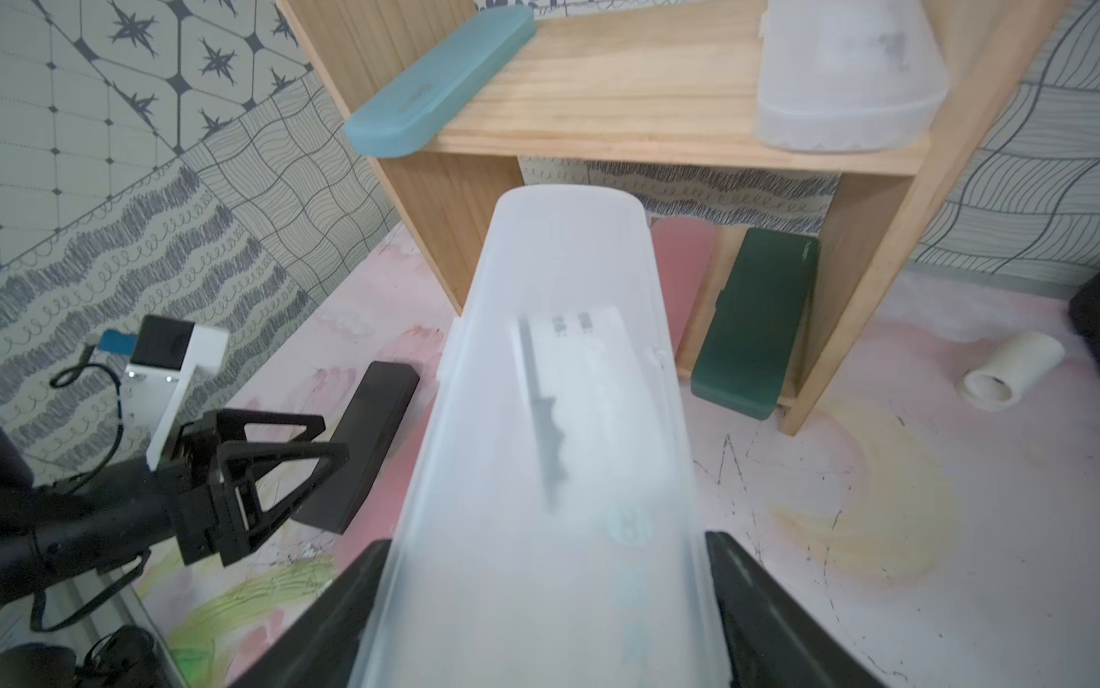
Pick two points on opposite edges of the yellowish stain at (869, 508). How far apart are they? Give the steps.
Actual size ≈ 14.2 cm
Endpoints: (840, 567), (908, 430)
Size in the image = √((908 - 840)² + (567 - 430)²) = 153 px
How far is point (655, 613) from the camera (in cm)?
8.6
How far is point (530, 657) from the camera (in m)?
0.081
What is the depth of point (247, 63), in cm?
54.5
